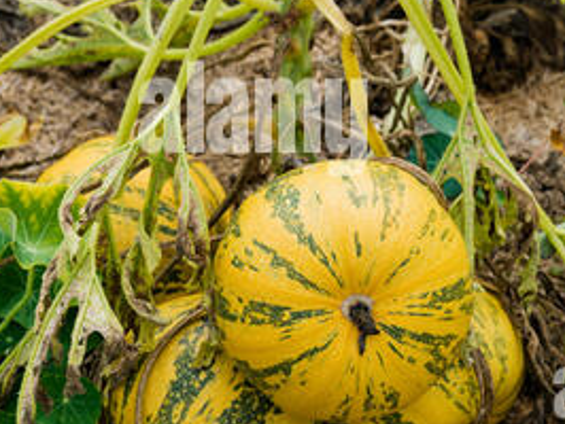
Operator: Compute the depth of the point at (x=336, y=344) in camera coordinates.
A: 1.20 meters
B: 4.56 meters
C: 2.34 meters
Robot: A
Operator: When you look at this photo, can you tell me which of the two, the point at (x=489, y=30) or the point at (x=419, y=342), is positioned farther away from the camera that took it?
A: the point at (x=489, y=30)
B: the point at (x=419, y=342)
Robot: A
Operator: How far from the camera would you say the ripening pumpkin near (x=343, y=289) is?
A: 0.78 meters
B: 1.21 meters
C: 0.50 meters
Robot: B
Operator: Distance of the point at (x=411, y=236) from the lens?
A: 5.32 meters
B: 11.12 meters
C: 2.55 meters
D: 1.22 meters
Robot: D
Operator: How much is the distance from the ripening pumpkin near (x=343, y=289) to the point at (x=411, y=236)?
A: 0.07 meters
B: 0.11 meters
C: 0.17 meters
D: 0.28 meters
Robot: A
